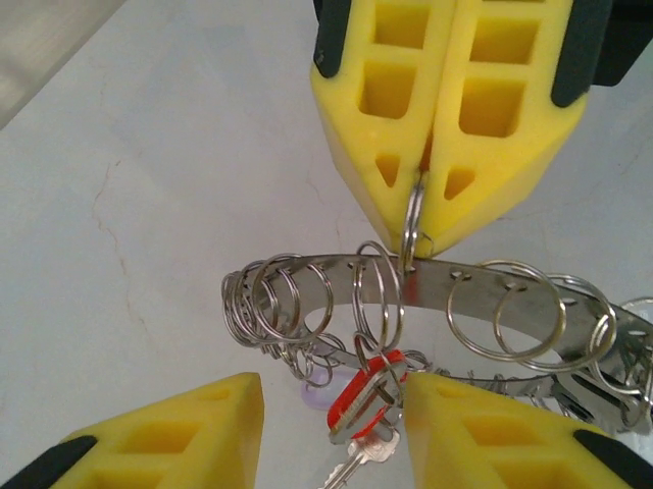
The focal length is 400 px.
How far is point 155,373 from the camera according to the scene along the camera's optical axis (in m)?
0.262

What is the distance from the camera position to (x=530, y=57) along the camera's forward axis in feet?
0.237

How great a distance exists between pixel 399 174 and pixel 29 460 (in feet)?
0.999

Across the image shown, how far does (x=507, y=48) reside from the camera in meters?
0.075

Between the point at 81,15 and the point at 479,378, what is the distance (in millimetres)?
729

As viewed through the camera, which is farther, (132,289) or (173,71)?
(173,71)

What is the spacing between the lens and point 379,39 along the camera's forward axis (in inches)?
3.18

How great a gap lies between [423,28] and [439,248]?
4.3 cm

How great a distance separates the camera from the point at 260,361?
249mm

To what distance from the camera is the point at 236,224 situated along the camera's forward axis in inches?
12.46

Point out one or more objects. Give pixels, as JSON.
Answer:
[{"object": "keyring", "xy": [490, 279]}]

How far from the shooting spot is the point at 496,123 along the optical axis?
0.260ft

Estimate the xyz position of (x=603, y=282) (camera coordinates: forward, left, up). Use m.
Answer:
(0.226, -0.157, -0.022)

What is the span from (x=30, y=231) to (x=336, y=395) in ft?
1.102

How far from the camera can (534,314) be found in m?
0.104

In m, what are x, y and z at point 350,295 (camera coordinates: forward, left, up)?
(0.104, -0.006, -0.014)

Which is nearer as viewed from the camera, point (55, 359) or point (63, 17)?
point (55, 359)

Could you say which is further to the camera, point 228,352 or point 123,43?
point 123,43
